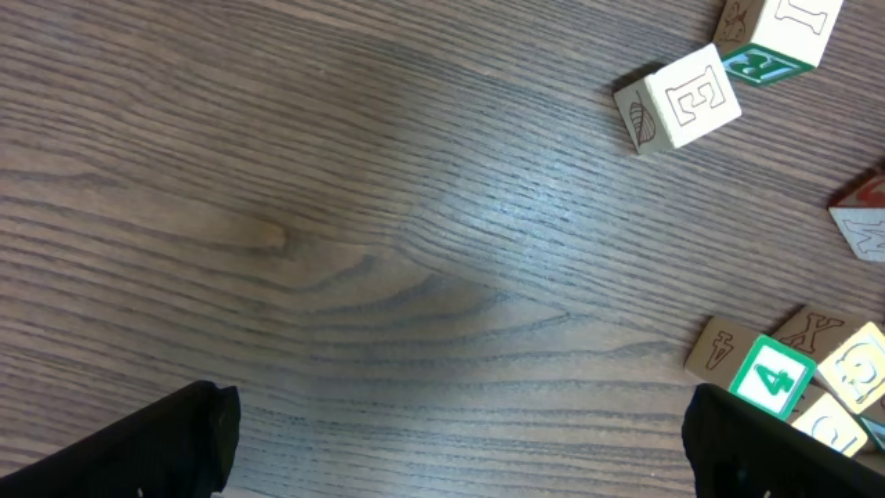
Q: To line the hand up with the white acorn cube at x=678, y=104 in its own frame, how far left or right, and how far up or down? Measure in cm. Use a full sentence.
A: The alignment correction needed for the white acorn cube at x=678, y=104 in the gripper frame is 9.1 centimetres to the right and 4.7 centimetres up.
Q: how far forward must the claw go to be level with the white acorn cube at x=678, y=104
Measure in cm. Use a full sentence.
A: Projected onto the approach axis, the distance from the fingertips to the white acorn cube at x=678, y=104 comes to 10.9 centimetres.
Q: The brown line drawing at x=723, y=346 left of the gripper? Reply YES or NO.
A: NO.
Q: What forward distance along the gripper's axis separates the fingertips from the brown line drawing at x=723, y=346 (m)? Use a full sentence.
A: For the fingertips to be even with the brown line drawing at x=723, y=346, the arm must advance 0.088 metres.
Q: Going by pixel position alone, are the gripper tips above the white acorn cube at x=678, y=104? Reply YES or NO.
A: NO.
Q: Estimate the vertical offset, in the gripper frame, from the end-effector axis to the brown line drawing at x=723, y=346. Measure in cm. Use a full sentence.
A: The up/down offset of the brown line drawing at x=723, y=346 from the tool axis, in the gripper frame, is 5.2 centimetres down.
